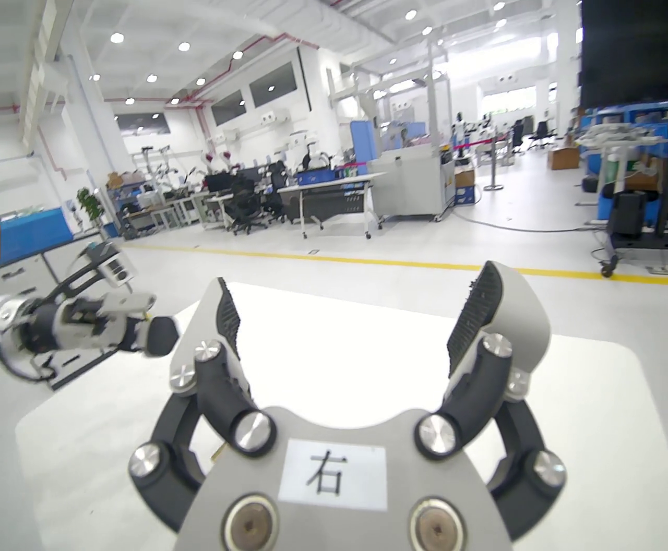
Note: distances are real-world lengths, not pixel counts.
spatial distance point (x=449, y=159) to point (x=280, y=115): 4.66 m
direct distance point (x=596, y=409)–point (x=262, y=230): 4.76 m
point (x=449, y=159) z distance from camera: 3.41 m
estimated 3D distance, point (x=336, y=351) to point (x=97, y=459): 0.44 m
